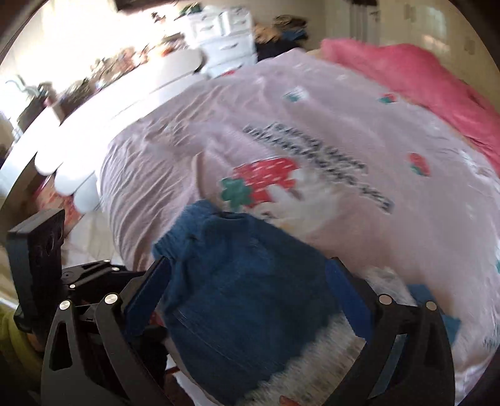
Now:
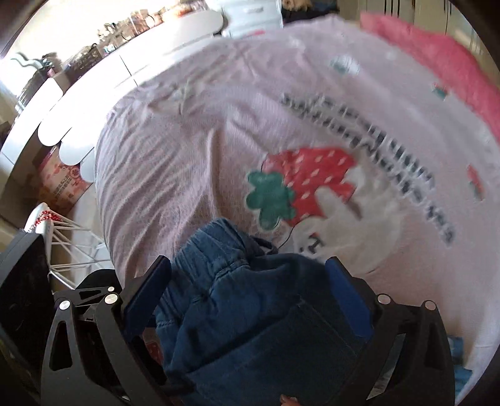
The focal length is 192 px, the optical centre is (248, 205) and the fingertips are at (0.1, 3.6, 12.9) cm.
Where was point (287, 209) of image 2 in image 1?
[247, 199]
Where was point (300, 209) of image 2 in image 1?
[256, 198]
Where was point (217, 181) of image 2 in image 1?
[200, 186]
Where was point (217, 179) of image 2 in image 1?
[200, 185]
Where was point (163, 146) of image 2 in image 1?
[161, 167]
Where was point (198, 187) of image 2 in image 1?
[188, 191]
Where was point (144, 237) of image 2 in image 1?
[149, 228]
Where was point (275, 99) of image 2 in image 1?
[240, 129]
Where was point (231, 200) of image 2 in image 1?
[210, 196]
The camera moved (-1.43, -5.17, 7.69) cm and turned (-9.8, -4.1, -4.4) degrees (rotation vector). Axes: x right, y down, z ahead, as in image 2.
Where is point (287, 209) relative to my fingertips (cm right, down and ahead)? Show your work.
In image 1: (247, 199)
Lens distortion: small
With the camera's turn undone = (247, 199) rotated by (9.8, 4.1, 4.4) degrees = (263, 166)
Parallax in y = 166 - 209 = -43 px
Pixels from centre = 166 - 205 = -39 px
Depth = (focal length * move down - pixels from centre * move ahead) / parallax = (192 * (-5.17) - (-39) * 7.69) / (-43) = (-992.64 - (-299.91)) / (-43) = -692.73 / (-43) = 16.1 cm
Right of the camera = (x - centre x) * depth / focal length = (287 - 248) * 16.1 / 192 = 3.3 cm
Down from the camera = (y - centre y) * depth / focal length = (209 - 205) * 16.1 / 192 = 0.3 cm
Offset = (right, down, depth) - fingertips = (3.3, 0.3, 16.1) - (0.1, 3.6, 12.9) = (3.2, -3.3, 3.2) cm
Would the fingertips close on that exact spot? no
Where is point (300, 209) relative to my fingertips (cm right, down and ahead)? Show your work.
In image 1: (256, 198)
Lens distortion: small
With the camera's turn undone = (256, 198) rotated by (9.8, 4.1, 4.4) degrees = (272, 166)
Parallax in y = 166 - 209 = -43 px
Pixels from centre = 166 - 205 = -39 px
Depth = (focal length * move down - pixels from centre * move ahead) / parallax = (192 * (-5.17) - (-39) * 7.69) / (-43) = (-992.64 - (-299.91)) / (-43) = -692.73 / (-43) = 16.1 cm
Right of the camera = (x - centre x) * depth / focal length = (300 - 248) * 16.1 / 192 = 4.4 cm
Down from the camera = (y - centre y) * depth / focal length = (209 - 205) * 16.1 / 192 = 0.3 cm
Offset = (right, down, depth) - fingertips = (4.4, 0.3, 16.1) - (0.1, 3.6, 12.9) = (4.3, -3.3, 3.2) cm
Would the fingertips close on that exact spot? no
